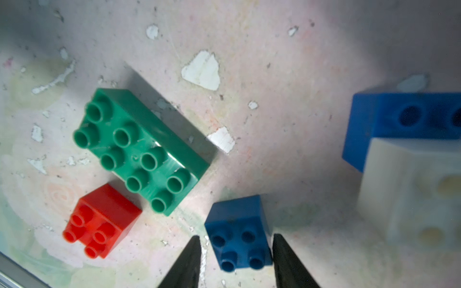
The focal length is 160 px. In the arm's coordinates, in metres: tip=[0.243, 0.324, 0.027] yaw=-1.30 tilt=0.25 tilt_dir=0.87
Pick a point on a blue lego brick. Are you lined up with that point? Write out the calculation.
Blue lego brick: at (236, 224)
Where the gripper would land: (232, 240)
Error right in the picture ≈ 0.002 m
Error up in the picture ≈ 0.016 m
Picture right, in the arm's axes = (cos(yaw), sin(yaw)) = (cos(-1.30), sin(-1.30)) = (0.267, -0.964)
Picture up, in the arm's axes = (-sin(yaw), cos(yaw)) = (0.964, 0.267)
Move = error right × picture right + error up × picture up = 0.002 × (0.267, -0.964) + 0.016 × (0.964, 0.267) = (0.016, 0.002) m
Target = tip + move = (0.243, 0.324) + (0.016, 0.002) = (0.259, 0.326) m
Length of the move = √(0.016² + 0.002²) = 0.016 m
Lined up (within 0.02 m)? 0.016 < 0.02, so yes
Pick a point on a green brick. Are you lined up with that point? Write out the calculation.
Green brick: at (136, 147)
Where the gripper would land: (232, 240)
Error right in the picture ≈ -0.050 m
Error up in the picture ≈ 0.051 m
Picture right, in the arm's axes = (cos(yaw), sin(yaw)) = (cos(-1.30), sin(-1.30)) = (0.267, -0.964)
Picture up, in the arm's axes = (-sin(yaw), cos(yaw)) = (0.964, 0.267)
Move = error right × picture right + error up × picture up = -0.050 × (0.267, -0.964) + 0.051 × (0.964, 0.267) = (0.036, 0.062) m
Target = tip + move = (0.243, 0.324) + (0.036, 0.062) = (0.279, 0.386) m
Length of the move = √(0.036² + 0.062²) = 0.072 m
Lined up (within 0.02 m)? 0.072 ≥ 0.02, so no
